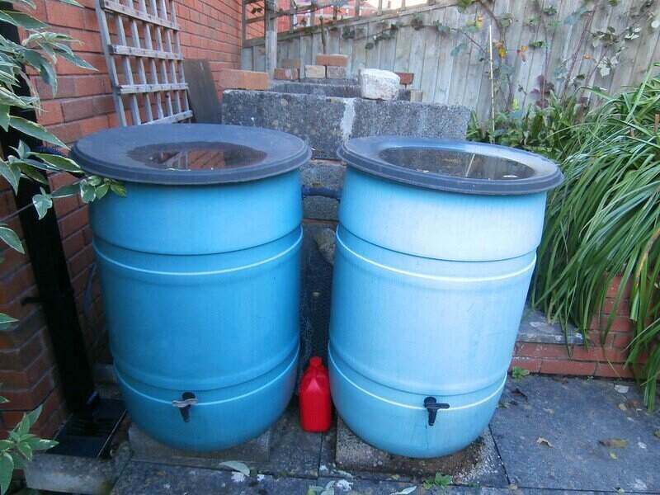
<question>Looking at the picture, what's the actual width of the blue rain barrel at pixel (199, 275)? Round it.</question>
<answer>0.5 meters</answer>
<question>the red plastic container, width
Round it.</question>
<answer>0.1 meters</answer>
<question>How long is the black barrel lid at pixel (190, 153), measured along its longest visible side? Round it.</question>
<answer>0.7 meters</answer>
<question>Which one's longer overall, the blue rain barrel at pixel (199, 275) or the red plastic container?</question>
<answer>the blue rain barrel</answer>
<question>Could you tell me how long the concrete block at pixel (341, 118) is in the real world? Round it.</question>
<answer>0.9 meters</answer>
